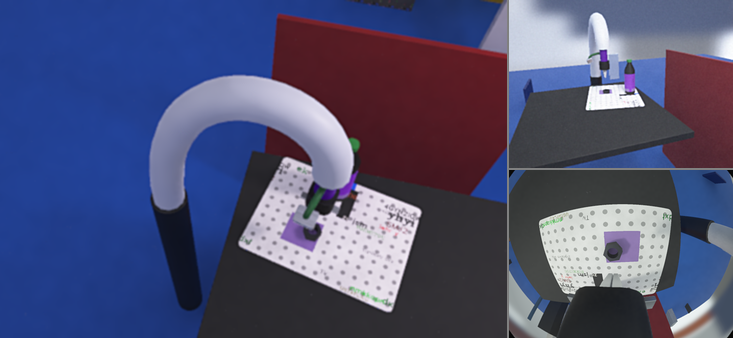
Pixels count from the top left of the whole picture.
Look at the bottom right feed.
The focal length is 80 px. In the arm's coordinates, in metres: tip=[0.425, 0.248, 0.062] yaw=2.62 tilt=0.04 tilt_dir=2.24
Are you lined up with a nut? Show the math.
Nut: at (612, 256)
Spot straight below the gripper: (614, 249)
Gap right in the image ≈ -0.005 m
Gap up in the image ≈ -0.013 m
Image right, in the arm's axes = (cos(yaw), sin(yaw)) = (cos(2.62), sin(2.62)) = (-0.867, 0.498)
Image up, in the arm's axes = (-sin(yaw), cos(yaw)) = (-0.498, -0.867)
Move = gap right × image right + gap up × image up = -0.005 × (-0.867, 0.498) + (-0.013) × (-0.498, -0.867) = (0.011, 0.009) m
Goal = tip + move = (0.425, 0.248) + (0.011, 0.009) = (0.436, 0.257) m
Length of the move = √(0.011² + 0.009²) = 0.014 m
Lined up (within 0.02 m)? 0.014 < 0.02, so yes
